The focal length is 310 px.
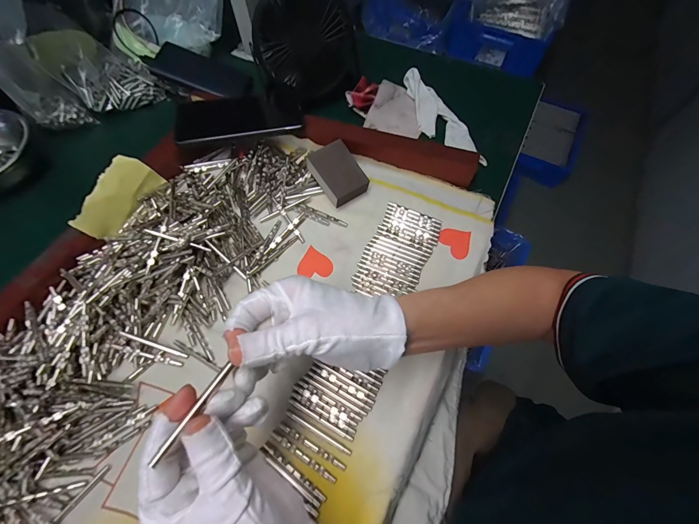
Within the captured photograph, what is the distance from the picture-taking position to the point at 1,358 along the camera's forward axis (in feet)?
0.935

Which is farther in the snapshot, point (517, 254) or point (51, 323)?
point (517, 254)

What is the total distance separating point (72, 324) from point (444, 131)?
49.0 centimetres

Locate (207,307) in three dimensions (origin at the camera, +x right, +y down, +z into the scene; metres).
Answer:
(-0.151, 0.049, 0.331)

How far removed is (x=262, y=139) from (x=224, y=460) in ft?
1.249

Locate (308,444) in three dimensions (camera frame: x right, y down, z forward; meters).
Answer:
(-0.037, 0.163, 0.277)

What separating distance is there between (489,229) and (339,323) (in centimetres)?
25.7

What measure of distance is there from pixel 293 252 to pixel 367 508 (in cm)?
25.3

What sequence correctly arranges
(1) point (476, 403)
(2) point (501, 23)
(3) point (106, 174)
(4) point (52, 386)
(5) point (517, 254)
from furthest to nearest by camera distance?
(2) point (501, 23) > (5) point (517, 254) > (1) point (476, 403) > (3) point (106, 174) > (4) point (52, 386)

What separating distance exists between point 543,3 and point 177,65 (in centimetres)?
110.8

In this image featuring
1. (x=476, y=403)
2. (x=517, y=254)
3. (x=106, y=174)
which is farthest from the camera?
(x=517, y=254)

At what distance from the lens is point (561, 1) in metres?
0.894

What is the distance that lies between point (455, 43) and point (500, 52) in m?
0.147

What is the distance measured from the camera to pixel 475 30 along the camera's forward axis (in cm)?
97.4

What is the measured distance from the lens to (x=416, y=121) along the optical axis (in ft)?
1.452

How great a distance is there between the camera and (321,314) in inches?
7.68

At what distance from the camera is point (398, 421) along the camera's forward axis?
0.928 feet

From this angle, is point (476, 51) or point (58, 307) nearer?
point (58, 307)

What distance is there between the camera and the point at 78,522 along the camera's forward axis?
26.0 cm

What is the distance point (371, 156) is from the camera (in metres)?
0.403

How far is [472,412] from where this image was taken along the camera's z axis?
0.422 meters

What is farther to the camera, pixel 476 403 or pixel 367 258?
pixel 476 403

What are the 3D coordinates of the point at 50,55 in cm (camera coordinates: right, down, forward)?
(-39.4, -27.2, 40.7)
